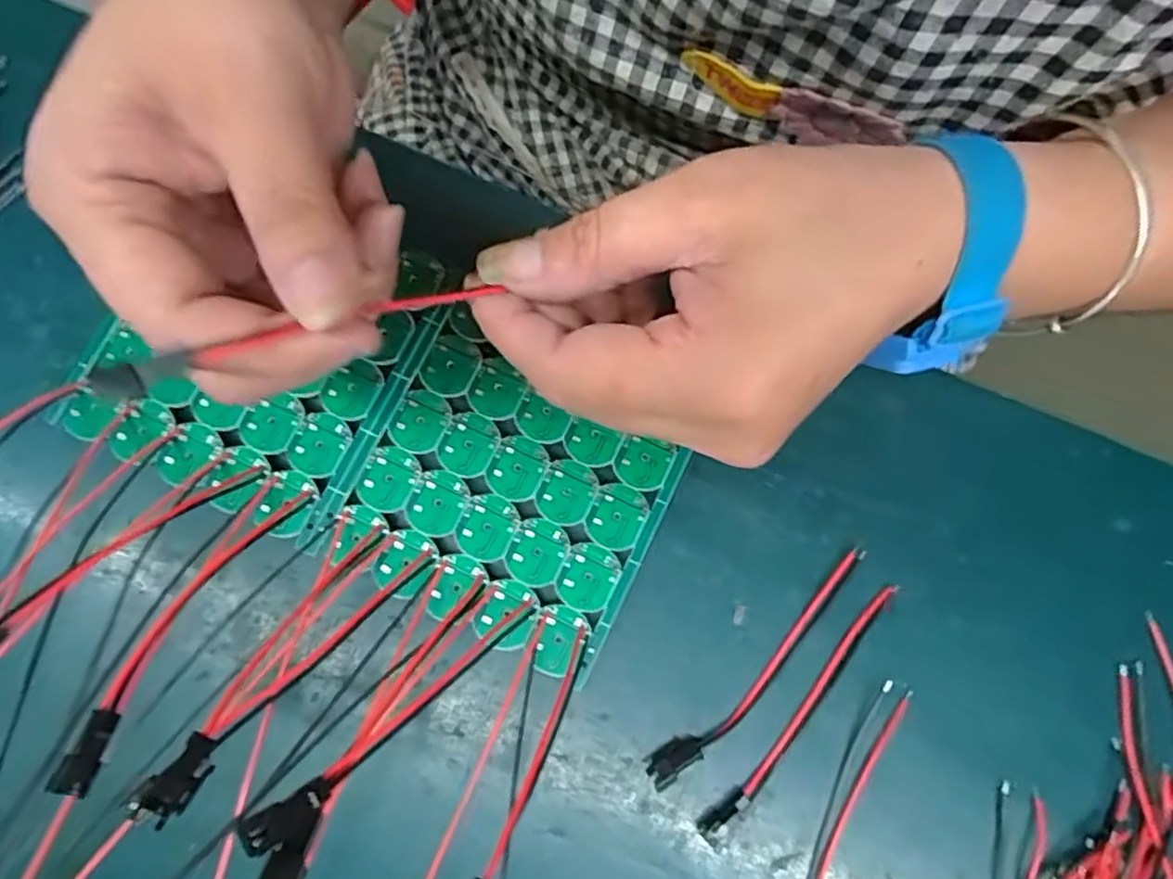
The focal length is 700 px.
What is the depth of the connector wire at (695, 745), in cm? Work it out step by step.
Endpoints: (862, 555), (649, 776)
Physical span ≈ 10.0 cm
Span in pixels = sqrt((862 - 649)^2 + (776 - 555)^2) = 307 px
Depth = focal length * physical span / span in pixels = 700 * 10.0 / 307 = 22.8 cm
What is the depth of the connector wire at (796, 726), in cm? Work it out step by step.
Endpoints: (897, 587), (702, 836)
Physical span ≈ 10.3 cm
Span in pixels = sqrt((897 - 702)^2 + (836 - 587)^2) = 316 px
Depth = focal length * physical span / span in pixels = 700 * 10.3 / 316 = 22.8 cm
